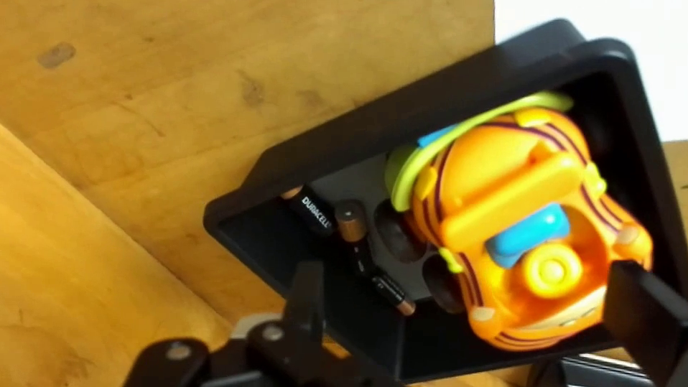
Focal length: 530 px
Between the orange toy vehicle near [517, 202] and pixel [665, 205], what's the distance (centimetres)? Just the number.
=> 6.6
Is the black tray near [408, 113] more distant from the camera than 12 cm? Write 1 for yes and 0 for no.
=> 1
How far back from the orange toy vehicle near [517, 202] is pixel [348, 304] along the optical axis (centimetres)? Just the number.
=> 12.3
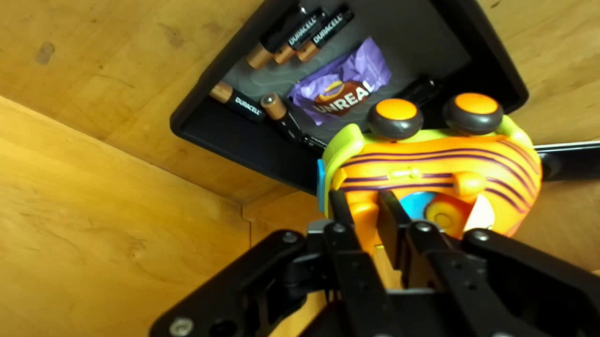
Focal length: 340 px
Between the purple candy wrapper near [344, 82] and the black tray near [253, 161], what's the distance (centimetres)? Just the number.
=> 8.6
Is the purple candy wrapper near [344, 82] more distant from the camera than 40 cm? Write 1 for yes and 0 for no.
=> 0
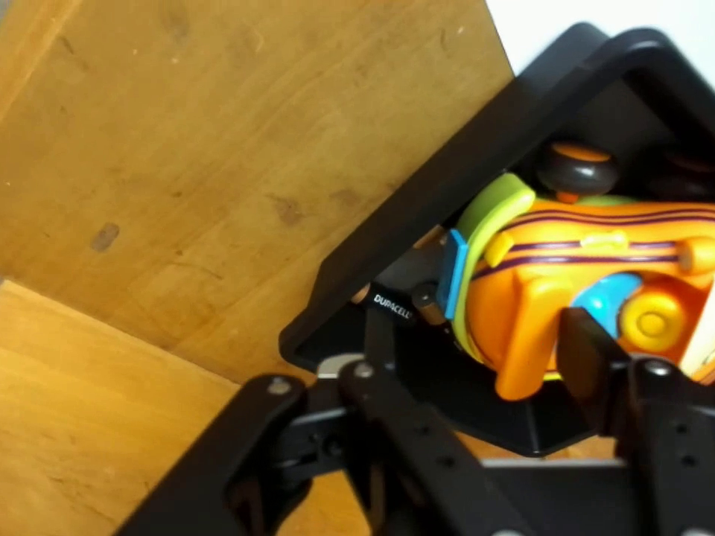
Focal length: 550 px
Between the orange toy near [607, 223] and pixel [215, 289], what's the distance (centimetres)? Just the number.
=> 17.9
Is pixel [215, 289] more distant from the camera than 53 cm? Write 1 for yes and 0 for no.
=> 0
